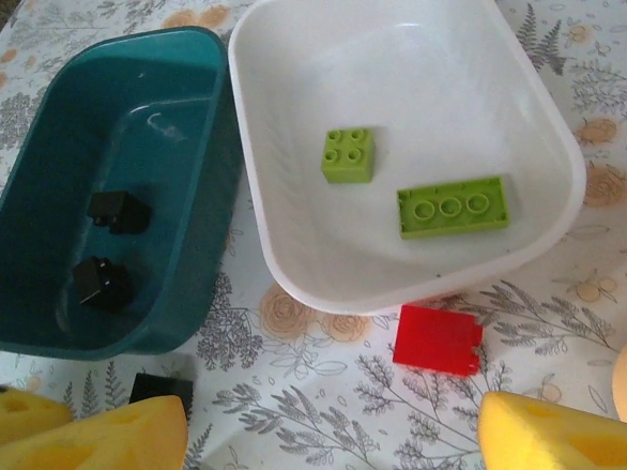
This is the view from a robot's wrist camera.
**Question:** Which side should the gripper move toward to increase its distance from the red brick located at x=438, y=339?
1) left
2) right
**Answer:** 1)

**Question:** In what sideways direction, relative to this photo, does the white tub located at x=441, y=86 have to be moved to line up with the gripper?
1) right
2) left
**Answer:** 2)

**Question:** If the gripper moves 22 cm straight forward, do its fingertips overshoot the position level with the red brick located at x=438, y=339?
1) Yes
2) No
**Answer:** 1)

